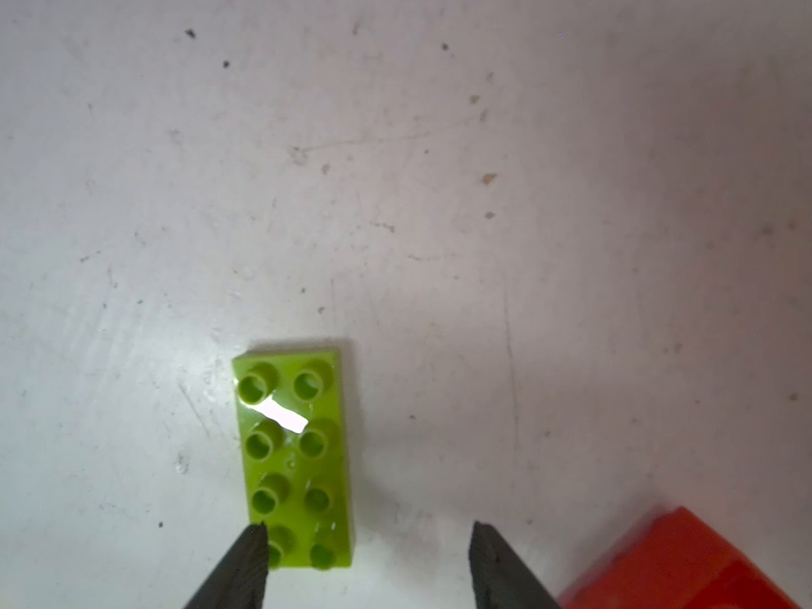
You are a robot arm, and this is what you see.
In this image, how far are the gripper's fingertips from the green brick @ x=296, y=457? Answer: 0.03 metres
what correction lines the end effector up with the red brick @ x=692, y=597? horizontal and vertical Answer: right 0.08 metres / down 0.01 metres
